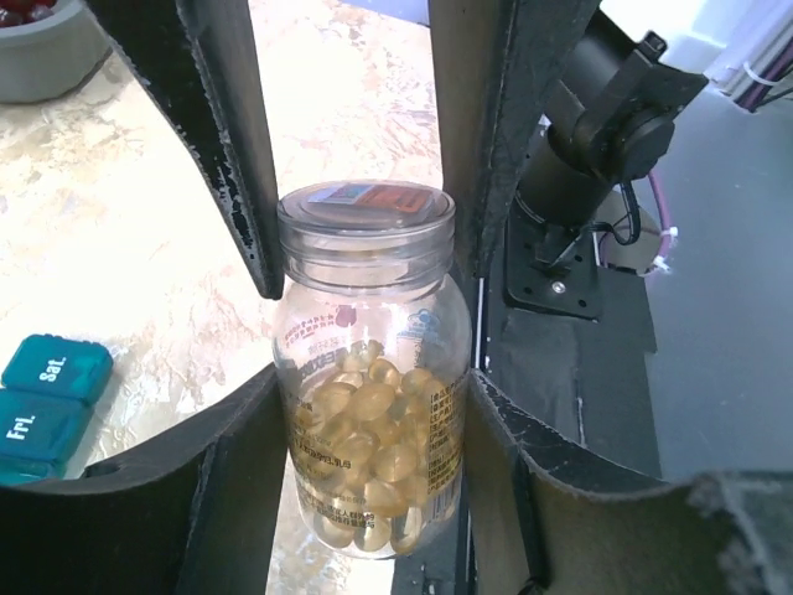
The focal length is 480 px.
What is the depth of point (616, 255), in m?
0.37
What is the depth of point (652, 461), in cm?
28.9
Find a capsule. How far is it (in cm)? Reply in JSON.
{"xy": [373, 399], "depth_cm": 10.6}
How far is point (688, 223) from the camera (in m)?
0.42
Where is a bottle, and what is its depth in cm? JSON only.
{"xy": [373, 329], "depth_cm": 10.2}
